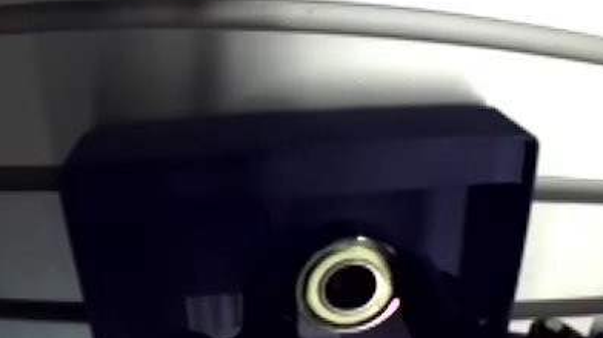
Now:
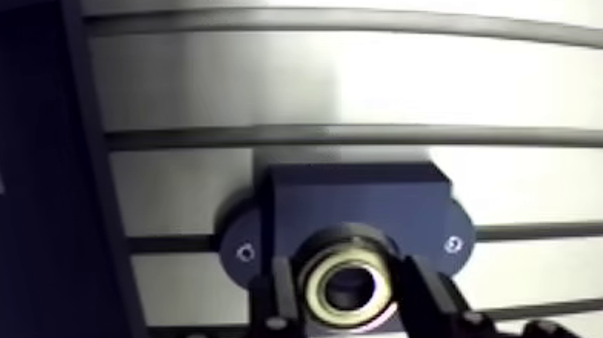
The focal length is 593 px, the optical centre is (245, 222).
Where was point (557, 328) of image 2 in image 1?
on the gripper
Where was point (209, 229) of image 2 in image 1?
out of view
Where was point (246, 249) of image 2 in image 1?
out of view
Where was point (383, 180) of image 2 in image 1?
out of view
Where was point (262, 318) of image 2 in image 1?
on the gripper
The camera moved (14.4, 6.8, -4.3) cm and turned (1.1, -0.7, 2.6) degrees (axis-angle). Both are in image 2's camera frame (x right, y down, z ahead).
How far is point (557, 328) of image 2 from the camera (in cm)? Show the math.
Same point in image 1: it moves with the camera, so can't triangulate
Depth by eye ≈ 12.8 cm
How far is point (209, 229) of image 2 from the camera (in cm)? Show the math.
Same point in image 1: out of view, so can't triangulate
Depth by eye ≈ 26.6 cm
